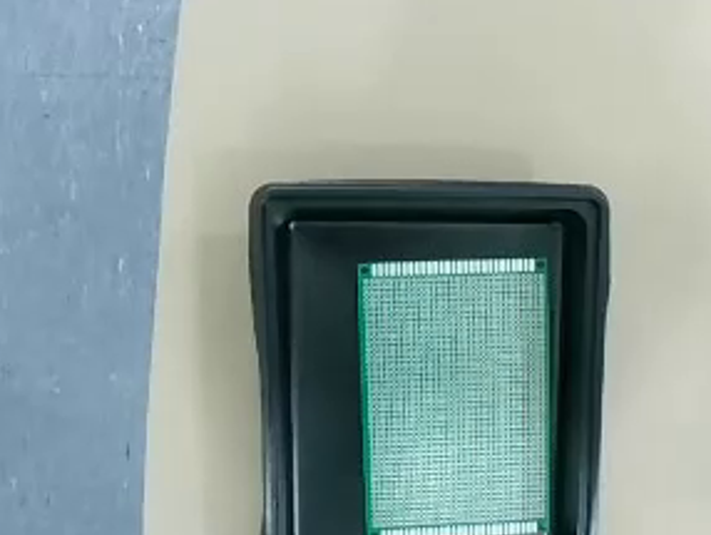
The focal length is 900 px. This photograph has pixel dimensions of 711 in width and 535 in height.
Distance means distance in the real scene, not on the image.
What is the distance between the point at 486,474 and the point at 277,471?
91 mm

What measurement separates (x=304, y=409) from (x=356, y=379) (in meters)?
0.025

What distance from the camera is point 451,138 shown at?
1.210ft

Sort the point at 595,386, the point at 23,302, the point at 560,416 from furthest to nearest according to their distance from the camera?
the point at 23,302
the point at 560,416
the point at 595,386

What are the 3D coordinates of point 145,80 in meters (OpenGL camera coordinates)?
(-0.291, 0.263, -1.217)

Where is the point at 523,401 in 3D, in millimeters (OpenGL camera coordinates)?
(70, -56, -369)

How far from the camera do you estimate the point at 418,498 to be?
371mm

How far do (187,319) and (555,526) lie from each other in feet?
0.586

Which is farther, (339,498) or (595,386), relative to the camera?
(339,498)

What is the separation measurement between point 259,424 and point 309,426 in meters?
0.021

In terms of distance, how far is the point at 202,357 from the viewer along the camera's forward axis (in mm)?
368

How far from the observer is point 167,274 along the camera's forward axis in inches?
14.42

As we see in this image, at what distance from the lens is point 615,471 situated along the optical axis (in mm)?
377

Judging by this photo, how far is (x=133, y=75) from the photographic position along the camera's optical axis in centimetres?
121.6

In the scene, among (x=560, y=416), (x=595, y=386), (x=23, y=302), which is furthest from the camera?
(x=23, y=302)

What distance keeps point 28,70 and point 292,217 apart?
1.004 metres

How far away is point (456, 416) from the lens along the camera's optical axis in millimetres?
369

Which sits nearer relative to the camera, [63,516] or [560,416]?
[560,416]

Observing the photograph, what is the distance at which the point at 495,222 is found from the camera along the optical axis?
36.1 cm

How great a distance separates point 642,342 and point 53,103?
1.040 meters

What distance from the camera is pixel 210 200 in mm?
366

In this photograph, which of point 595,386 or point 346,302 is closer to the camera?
point 595,386

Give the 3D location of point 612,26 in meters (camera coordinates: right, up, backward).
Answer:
(0.110, 0.106, -0.369)
